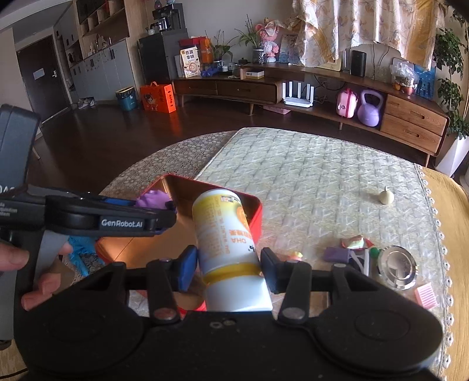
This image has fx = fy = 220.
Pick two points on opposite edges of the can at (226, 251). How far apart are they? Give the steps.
Actual span ≈ 3.6 cm
Endpoints: (198, 257), (254, 247)
Span in the image = √((254 - 198)² + (257 - 247)²) = 57 px
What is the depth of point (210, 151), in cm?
53.6
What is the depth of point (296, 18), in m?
1.19
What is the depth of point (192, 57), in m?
1.86
